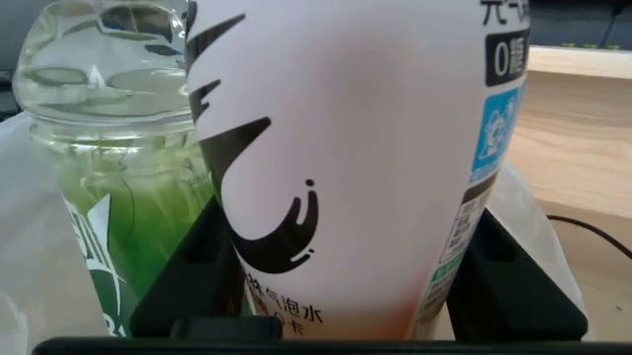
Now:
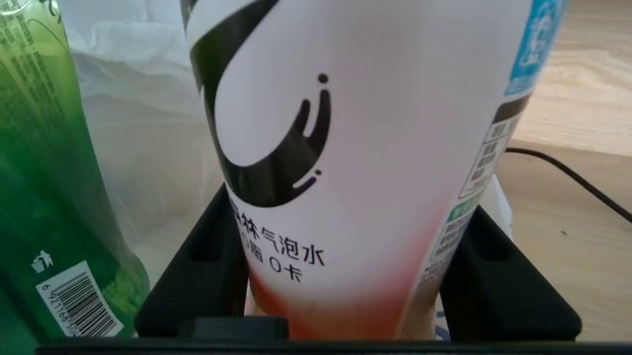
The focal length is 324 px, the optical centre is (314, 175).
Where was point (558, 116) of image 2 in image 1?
[603, 185]
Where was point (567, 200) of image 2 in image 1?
[618, 273]
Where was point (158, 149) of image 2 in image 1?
hidden
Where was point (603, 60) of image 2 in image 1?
out of view
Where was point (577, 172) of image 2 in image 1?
[626, 243]
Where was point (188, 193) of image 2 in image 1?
hidden
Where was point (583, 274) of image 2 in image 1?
out of view
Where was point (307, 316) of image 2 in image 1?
out of view
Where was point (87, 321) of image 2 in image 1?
out of view
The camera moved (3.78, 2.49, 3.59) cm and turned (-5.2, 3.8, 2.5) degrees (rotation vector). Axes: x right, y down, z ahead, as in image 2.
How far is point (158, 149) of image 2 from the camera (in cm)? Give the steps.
Match in image 1: hidden, so can't triangulate
Depth: about 16.9 cm
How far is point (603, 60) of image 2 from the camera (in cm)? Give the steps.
Match in image 1: out of view, so can't triangulate
Depth: about 28.7 cm
